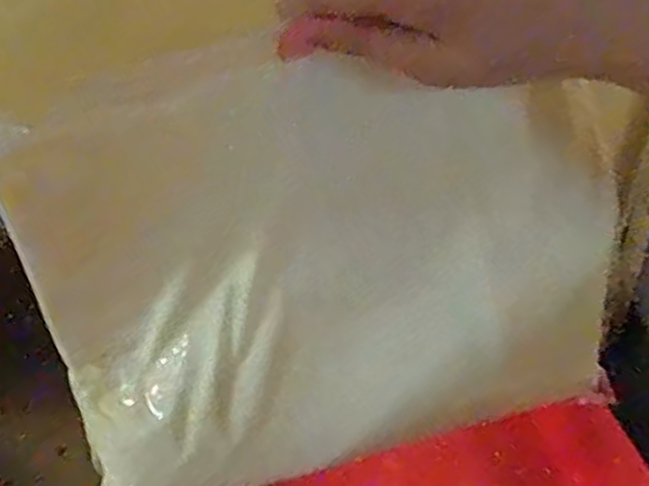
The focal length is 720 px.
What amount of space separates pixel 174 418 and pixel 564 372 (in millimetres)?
207

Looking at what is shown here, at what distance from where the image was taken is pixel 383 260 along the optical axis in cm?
30.9

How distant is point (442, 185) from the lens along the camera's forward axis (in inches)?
11.80

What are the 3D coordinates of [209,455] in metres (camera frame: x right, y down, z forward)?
(-0.049, 0.090, 0.313)

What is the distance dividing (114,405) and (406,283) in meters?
0.135

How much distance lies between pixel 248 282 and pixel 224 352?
32 mm

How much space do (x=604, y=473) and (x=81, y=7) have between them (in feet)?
1.699

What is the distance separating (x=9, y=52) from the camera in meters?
0.586

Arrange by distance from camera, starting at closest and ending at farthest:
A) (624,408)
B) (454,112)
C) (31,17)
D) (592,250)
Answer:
(454,112)
(592,250)
(31,17)
(624,408)

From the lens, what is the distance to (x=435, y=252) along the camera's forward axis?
1.022ft

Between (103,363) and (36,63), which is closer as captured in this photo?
(103,363)

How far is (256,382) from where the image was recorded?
31.0 centimetres

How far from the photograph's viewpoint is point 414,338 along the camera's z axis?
0.326 meters

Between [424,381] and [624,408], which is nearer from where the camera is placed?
[424,381]

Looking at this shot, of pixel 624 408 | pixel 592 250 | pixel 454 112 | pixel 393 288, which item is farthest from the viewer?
pixel 624 408

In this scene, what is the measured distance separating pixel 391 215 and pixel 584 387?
0.171 meters

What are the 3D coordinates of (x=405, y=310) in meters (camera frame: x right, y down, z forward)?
(0.035, 0.029, 0.320)

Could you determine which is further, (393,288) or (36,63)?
(36,63)

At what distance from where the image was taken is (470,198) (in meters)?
0.307

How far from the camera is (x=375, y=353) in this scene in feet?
1.056

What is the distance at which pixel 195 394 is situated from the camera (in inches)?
12.04

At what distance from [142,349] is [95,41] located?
1.224 feet

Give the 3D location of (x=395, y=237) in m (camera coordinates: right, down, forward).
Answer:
(0.030, -0.003, 0.306)
